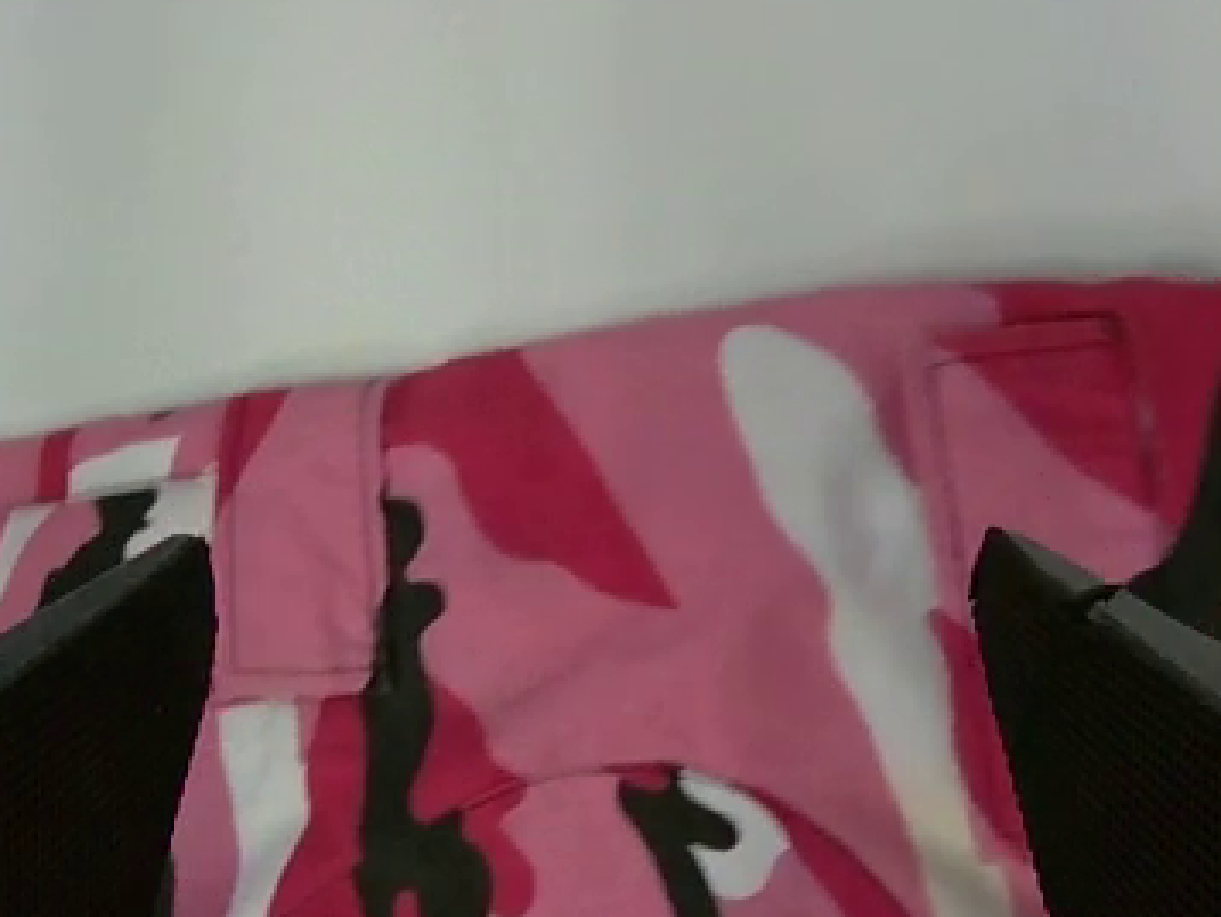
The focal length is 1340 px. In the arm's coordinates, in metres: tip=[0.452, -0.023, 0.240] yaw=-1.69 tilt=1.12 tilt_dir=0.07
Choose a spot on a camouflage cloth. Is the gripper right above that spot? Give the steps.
Camouflage cloth: pixel (600, 881)
Where the gripper would land: (903, 641)
Error right in the picture ~ -0.085 m
Error up in the picture ~ -0.063 m
Picture right, in the arm's axes = (cos(yaw), sin(yaw)) = (cos(-1.69), sin(-1.69)) = (-0.119, -0.993)
Picture up, in the arm's axes = (-sin(yaw), cos(yaw)) = (0.993, -0.119)
Move = error right * picture right + error up * picture up = -0.085 * (-0.119, -0.993) + (-0.063) * (0.993, -0.119) = (-0.052, 0.092) m
Goal = tip + move = (0.452, -0.023) + (-0.052, 0.092) = (0.400, 0.069) m
Length of the move = sqrt((-0.052)**2 + 0.092**2) = 0.106 m
Lined up (within 0.02 m)? 0.106 >= 0.02, so no
